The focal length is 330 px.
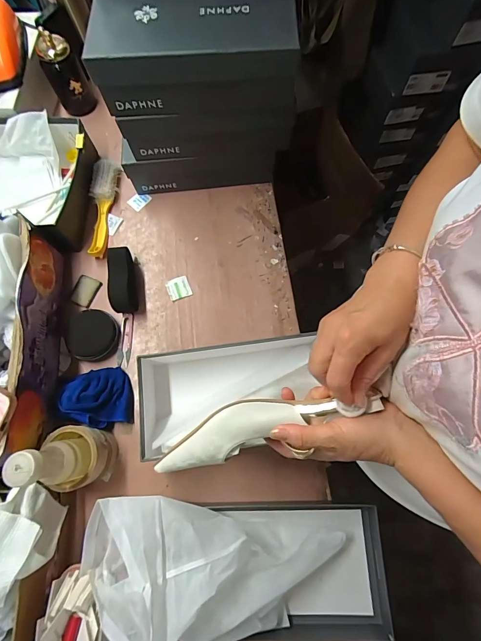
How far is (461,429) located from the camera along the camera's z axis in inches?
9.26

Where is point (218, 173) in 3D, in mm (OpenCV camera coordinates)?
(-45, -296, 655)

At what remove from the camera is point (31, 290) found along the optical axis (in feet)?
1.735

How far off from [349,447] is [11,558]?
433mm

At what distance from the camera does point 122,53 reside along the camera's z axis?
0.437m

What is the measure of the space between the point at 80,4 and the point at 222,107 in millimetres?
501

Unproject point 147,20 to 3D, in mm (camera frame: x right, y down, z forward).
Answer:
(-132, -426, 456)

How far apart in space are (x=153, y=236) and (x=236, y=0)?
0.403 m

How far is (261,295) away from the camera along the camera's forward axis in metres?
0.642

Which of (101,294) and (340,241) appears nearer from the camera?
(101,294)

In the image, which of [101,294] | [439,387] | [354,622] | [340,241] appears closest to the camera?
[439,387]

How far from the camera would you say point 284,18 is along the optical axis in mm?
446

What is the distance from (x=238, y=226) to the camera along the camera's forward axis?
680 millimetres

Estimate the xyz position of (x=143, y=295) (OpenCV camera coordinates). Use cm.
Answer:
(-19.0, -5.1, 64.9)

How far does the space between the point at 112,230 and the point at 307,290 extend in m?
0.864

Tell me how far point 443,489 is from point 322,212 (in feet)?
3.222

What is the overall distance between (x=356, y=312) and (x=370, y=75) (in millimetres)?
1034

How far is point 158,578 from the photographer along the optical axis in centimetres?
42.2

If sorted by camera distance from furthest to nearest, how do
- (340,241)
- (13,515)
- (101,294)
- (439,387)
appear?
(340,241) > (101,294) > (13,515) > (439,387)

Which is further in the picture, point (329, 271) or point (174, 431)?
point (329, 271)

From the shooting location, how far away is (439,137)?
967mm

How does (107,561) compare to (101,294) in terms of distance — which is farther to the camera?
(101,294)

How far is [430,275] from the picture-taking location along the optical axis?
0.260 m
